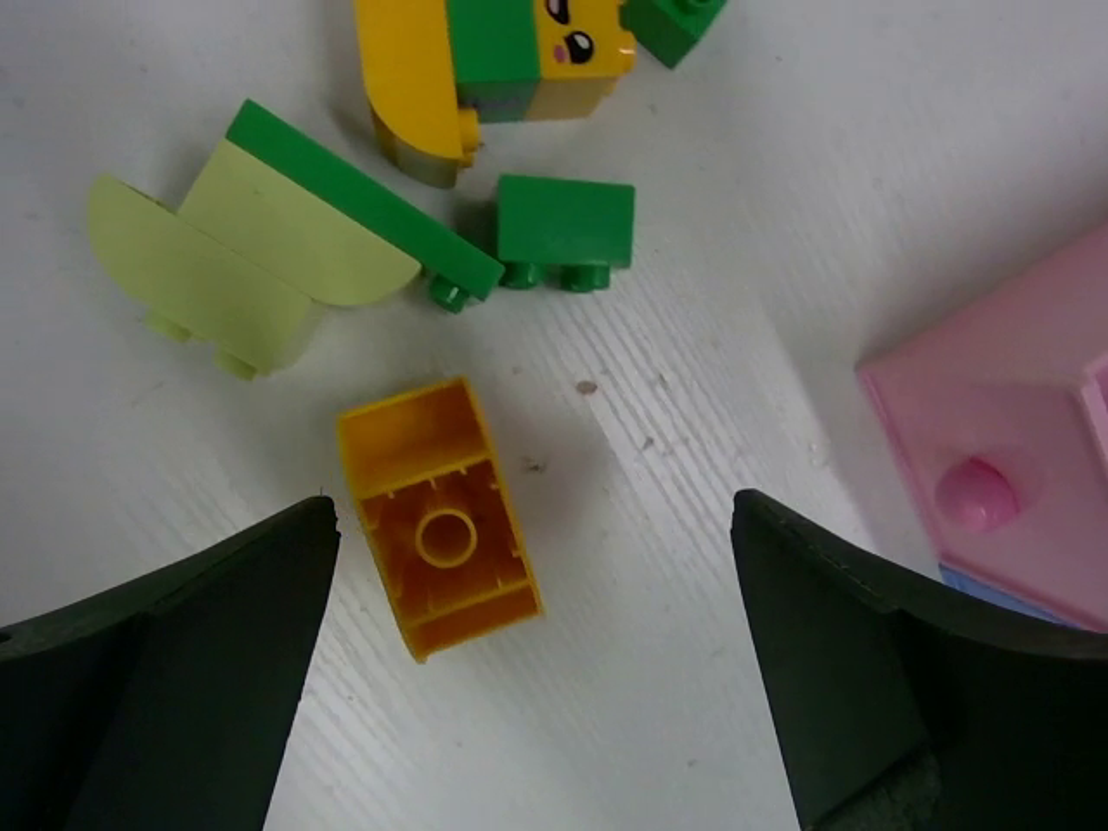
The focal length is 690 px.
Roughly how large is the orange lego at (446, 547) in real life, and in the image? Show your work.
Physical size ≈ 5.9 cm
Endpoints: (398, 397), (475, 636)
Size in the image = √((475 − 398)² + (636 − 397)²) = 251 px
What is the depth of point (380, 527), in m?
0.149
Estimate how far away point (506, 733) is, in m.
0.201
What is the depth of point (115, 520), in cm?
17.3
